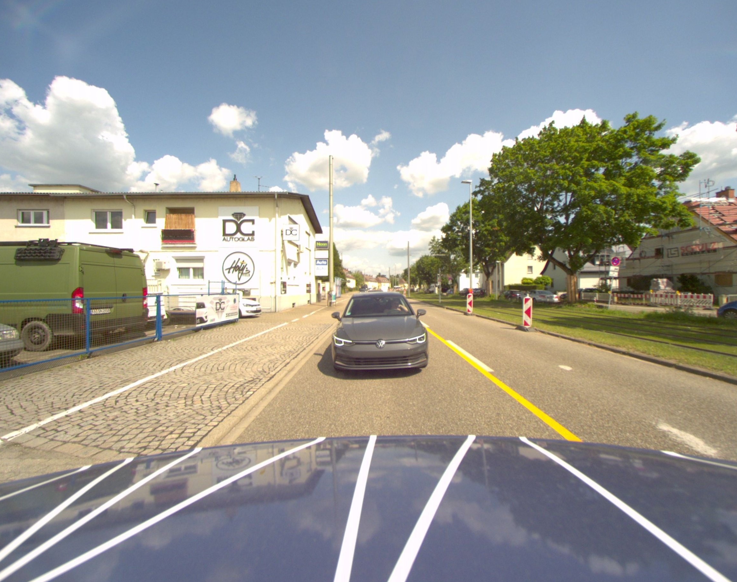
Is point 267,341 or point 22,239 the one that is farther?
point 22,239

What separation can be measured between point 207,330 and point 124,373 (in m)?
5.63

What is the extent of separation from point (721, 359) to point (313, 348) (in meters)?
9.65

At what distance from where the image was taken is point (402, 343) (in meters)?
4.83

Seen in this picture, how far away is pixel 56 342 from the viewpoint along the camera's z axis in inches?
267

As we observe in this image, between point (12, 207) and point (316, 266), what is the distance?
19.8m

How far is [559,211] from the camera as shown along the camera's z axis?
26.3 m

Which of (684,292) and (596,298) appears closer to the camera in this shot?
(684,292)

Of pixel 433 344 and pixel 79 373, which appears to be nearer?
pixel 79 373

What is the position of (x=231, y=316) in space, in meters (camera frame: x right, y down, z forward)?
(-5.60, 1.04, 12.05)

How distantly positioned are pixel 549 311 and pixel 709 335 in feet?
33.7

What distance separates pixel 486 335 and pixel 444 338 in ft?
5.71

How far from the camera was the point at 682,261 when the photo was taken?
26248mm

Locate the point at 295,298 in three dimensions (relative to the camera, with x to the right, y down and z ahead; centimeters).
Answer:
(-527, 55, 2118)

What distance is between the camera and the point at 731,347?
310 inches

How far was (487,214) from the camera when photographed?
25.1 meters

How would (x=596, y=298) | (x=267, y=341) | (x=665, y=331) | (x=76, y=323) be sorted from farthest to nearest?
(x=596, y=298), (x=665, y=331), (x=267, y=341), (x=76, y=323)

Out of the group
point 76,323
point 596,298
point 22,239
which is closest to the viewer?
point 76,323

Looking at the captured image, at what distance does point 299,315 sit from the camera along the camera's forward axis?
17.1m

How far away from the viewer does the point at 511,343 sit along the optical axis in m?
8.41

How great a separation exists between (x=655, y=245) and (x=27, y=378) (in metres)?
43.9

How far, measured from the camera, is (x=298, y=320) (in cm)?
1516

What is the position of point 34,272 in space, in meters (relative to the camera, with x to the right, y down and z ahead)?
(-7.62, -0.41, 6.80)
